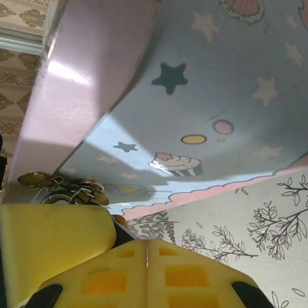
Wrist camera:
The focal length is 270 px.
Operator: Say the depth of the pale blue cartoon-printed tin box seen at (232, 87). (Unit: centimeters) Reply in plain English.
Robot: The pale blue cartoon-printed tin box seen at (232, 87) lies at roughly 5.9 centimeters from the camera.
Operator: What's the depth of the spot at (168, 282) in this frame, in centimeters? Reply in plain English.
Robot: In camera coordinates, the spot at (168, 282) has a depth of 7.1 centimeters.
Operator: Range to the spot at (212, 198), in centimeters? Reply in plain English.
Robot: The depth of the spot at (212, 198) is 16.0 centimeters.
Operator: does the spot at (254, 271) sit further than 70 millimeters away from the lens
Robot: yes
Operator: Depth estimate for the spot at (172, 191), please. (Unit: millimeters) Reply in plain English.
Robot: The estimated depth of the spot at (172, 191) from the camera is 109 millimeters.
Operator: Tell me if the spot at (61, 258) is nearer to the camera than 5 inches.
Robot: yes
